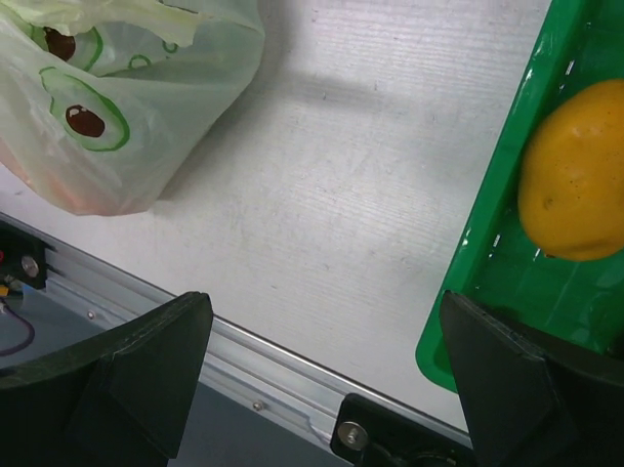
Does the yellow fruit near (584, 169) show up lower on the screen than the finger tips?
No
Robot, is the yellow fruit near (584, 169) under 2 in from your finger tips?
No
